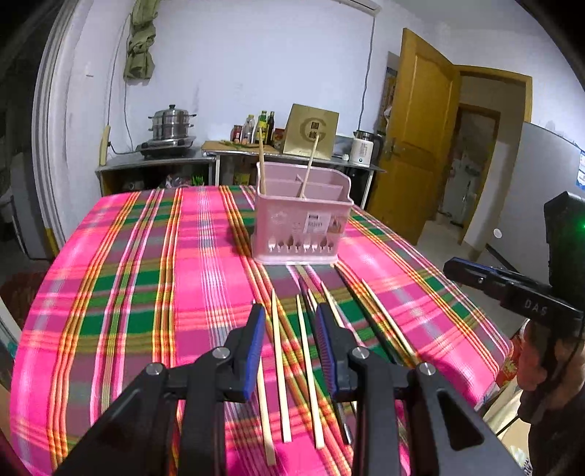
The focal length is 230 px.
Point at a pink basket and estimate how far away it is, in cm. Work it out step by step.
Position in the image: (295, 230)
Edges: (256, 212), (348, 219)
Apparent span = sqrt((348 - 256)^2 + (219 - 212)^2) = 92 px
Actual span: about 14.2 cm
Distance from the camera = focal length * actual span / apparent span = 230 * 14.2 / 92 = 35.5 cm
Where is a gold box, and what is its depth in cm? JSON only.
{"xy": [305, 123], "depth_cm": 112.9}
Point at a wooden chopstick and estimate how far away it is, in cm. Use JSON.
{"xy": [285, 422], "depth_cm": 15.7}
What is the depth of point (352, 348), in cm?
8.2
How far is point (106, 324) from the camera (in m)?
0.196
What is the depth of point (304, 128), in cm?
114.9
